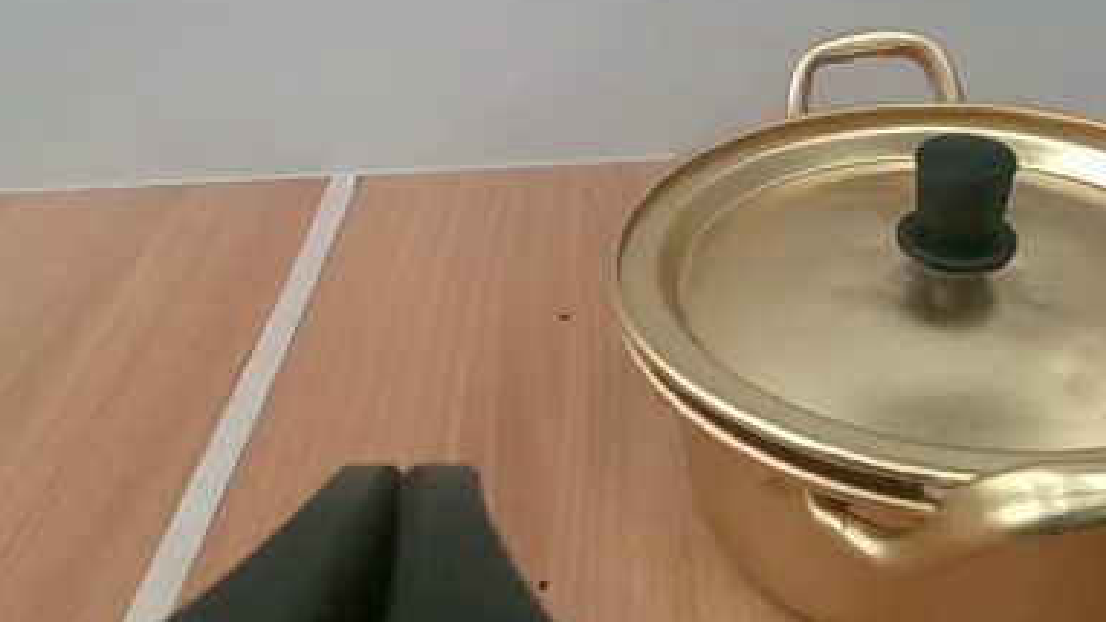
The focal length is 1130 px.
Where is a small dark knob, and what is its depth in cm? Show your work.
Position in the image: (959, 232)
Edges: (955, 271), (960, 135)
Apparent span = √((960 - 955)² + (271 - 135)²) = 136 px
Real span ≈ 3.2 cm
Depth = focal length × real span / apparent span = 1130 × 3.2 / 136 = 26.6 cm
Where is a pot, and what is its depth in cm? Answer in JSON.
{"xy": [991, 363], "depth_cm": 23.8}
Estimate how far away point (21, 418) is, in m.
0.379
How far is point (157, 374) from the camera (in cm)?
39.1
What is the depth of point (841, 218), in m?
0.297
